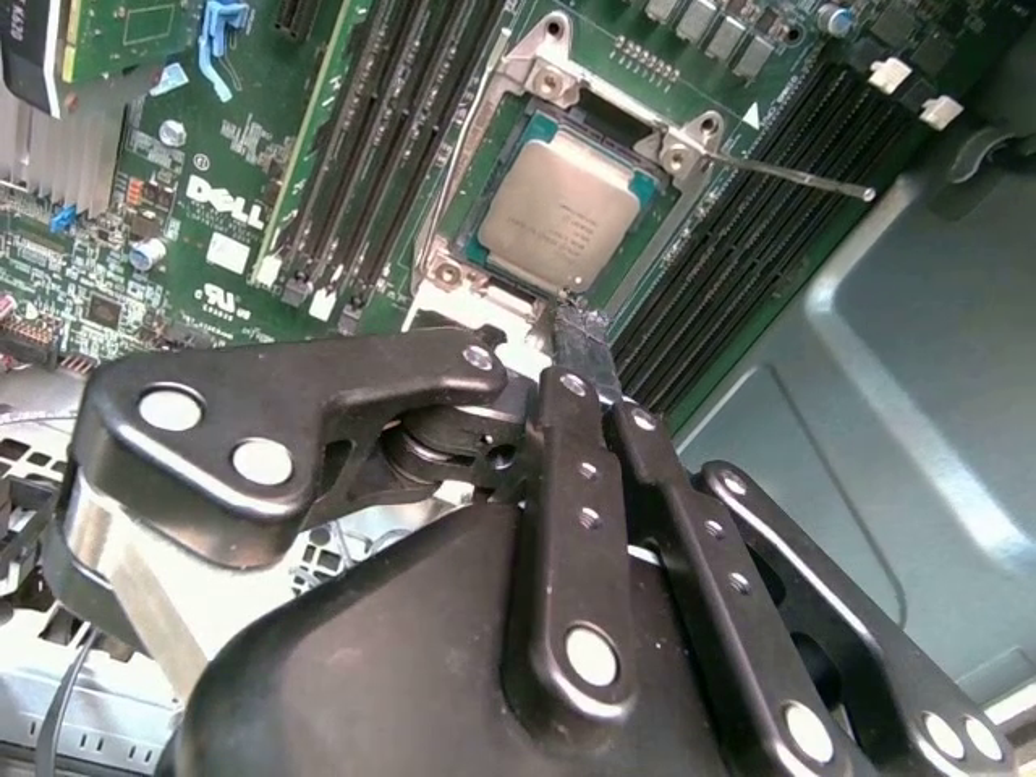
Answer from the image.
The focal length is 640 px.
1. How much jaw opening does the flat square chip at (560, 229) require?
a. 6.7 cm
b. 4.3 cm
b.
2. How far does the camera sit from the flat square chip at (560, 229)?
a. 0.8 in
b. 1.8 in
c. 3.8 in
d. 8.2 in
d.
